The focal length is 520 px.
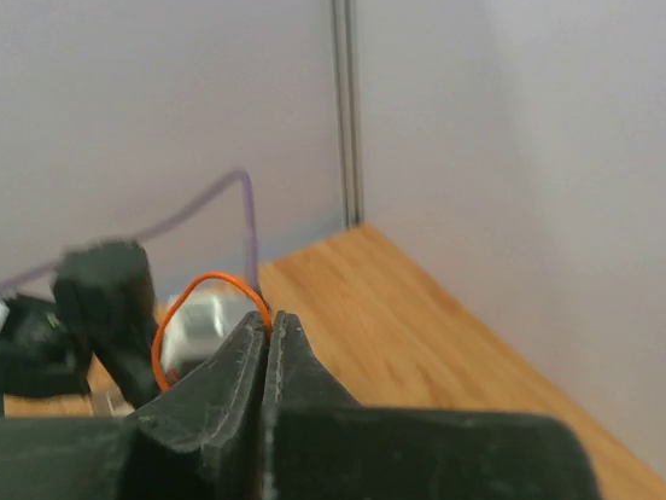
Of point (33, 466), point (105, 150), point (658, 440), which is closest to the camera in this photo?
point (33, 466)

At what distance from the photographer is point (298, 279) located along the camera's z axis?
3.034 feet

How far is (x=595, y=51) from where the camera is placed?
50.0 centimetres

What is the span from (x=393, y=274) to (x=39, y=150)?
0.59 m

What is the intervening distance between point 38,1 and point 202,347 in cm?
53.6

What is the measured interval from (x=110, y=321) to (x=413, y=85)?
55.4 cm

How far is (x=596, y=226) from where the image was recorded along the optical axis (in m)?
0.57

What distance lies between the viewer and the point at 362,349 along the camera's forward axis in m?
0.79

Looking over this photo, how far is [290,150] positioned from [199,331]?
0.61 meters

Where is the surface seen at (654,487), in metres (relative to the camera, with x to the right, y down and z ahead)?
(0.361, 0.268, 0.609)

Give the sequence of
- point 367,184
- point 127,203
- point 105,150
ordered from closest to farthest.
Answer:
point 105,150, point 127,203, point 367,184

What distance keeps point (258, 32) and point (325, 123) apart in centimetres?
20.4

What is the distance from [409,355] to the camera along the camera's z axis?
77.7 centimetres

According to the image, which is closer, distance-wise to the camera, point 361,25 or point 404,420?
point 404,420

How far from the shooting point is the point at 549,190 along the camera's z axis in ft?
2.00

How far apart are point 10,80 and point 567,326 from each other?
0.77 metres

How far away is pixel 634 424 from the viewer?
0.62 metres

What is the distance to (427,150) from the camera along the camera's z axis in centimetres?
78.1

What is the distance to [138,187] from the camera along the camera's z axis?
80.3 cm

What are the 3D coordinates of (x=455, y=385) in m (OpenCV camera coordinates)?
(0.168, 0.188, 0.729)

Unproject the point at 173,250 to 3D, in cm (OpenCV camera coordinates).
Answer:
(-28.3, 0.1, 89.5)

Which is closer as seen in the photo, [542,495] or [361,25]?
[542,495]

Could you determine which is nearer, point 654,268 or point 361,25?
point 654,268
